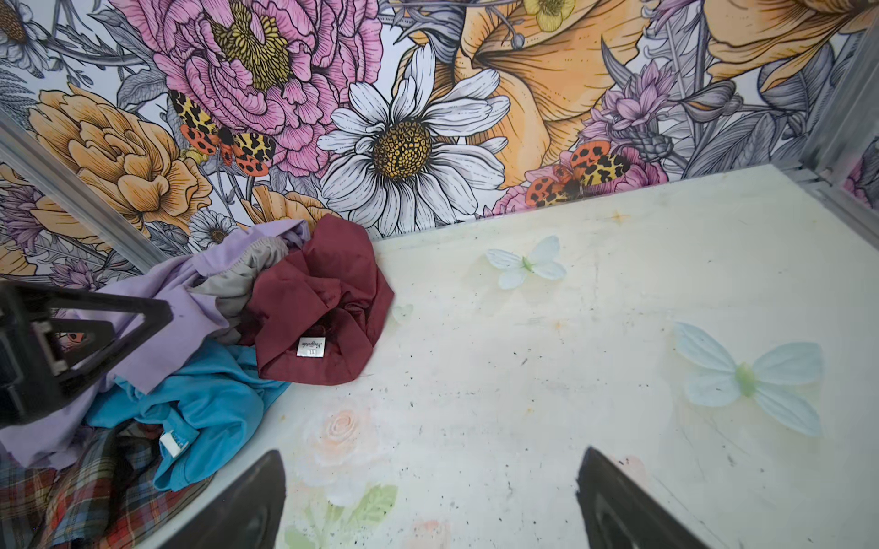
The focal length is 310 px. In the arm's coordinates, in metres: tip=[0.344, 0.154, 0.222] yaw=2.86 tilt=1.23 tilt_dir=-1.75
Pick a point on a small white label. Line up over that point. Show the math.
Small white label: pixel (309, 344)
Where the gripper would land: (507, 545)
Gap right in the image ≈ -0.216 m
Gap up in the image ≈ 0.199 m
Image right, in the arm's axes = (cos(yaw), sin(yaw)) = (cos(2.86), sin(2.86)) = (-0.961, 0.278)
Image up, in the arm's axes = (-sin(yaw), cos(yaw)) = (-0.278, -0.961)
Move = gap right × image right + gap up × image up = -0.216 × (-0.961, 0.278) + 0.199 × (-0.278, -0.961) = (0.152, -0.251) m
Goal = tip + move = (0.344, 0.154) + (0.152, -0.251) = (0.496, -0.097) m
Distance to move = √(0.152² + (-0.251)²) = 0.293 m
Already lined up (within 0.02 m)? 0.293 ≥ 0.02, so no
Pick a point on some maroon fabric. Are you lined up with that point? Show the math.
Maroon fabric: pixel (325, 294)
Where the gripper would land: (507, 545)
Gap right in the image ≈ -0.179 m
Gap up in the image ≈ 0.238 m
Image right, in the arm's axes = (cos(yaw), sin(yaw)) = (cos(2.86), sin(2.86)) = (-0.961, 0.278)
Image up, in the arm's axes = (-sin(yaw), cos(yaw)) = (-0.278, -0.961)
Move = gap right × image right + gap up × image up = -0.179 × (-0.961, 0.278) + 0.238 × (-0.278, -0.961) = (0.106, -0.278) m
Goal = tip + move = (0.344, 0.154) + (0.106, -0.278) = (0.450, -0.124) m
Distance to move = √(0.106² + (-0.278)²) = 0.298 m
Lined up (within 0.02 m)? 0.298 ≥ 0.02, so no
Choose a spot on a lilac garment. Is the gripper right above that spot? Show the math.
Lilac garment: pixel (154, 357)
Where the gripper would land: (507, 545)
Gap right in the image ≈ -0.354 m
Gap up in the image ≈ 0.161 m
Image right, in the arm's axes = (cos(yaw), sin(yaw)) = (cos(2.86), sin(2.86)) = (-0.961, 0.278)
Image up, in the arm's axes = (-sin(yaw), cos(yaw)) = (-0.278, -0.961)
Move = gap right × image right + gap up × image up = -0.354 × (-0.961, 0.278) + 0.161 × (-0.278, -0.961) = (0.295, -0.253) m
Goal = tip + move = (0.344, 0.154) + (0.295, -0.253) = (0.639, -0.099) m
Distance to move = √(0.295² + (-0.253)²) = 0.389 m
Lined up (within 0.02 m)? 0.389 ≥ 0.02, so no
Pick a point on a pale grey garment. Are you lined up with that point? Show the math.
Pale grey garment: pixel (230, 284)
Where the gripper would land: (507, 545)
Gap right in the image ≈ -0.316 m
Gap up in the image ≈ 0.267 m
Image right, in the arm's axes = (cos(yaw), sin(yaw)) = (cos(2.86), sin(2.86)) = (-0.961, 0.278)
Image up, in the arm's axes = (-sin(yaw), cos(yaw)) = (-0.278, -0.961)
Move = gap right × image right + gap up × image up = -0.316 × (-0.961, 0.278) + 0.267 × (-0.278, -0.961) = (0.229, -0.344) m
Goal = tip + move = (0.344, 0.154) + (0.229, -0.344) = (0.573, -0.190) m
Distance to move = √(0.229² + (-0.344)²) = 0.413 m
Lined up (within 0.02 m)? 0.413 ≥ 0.02, so no
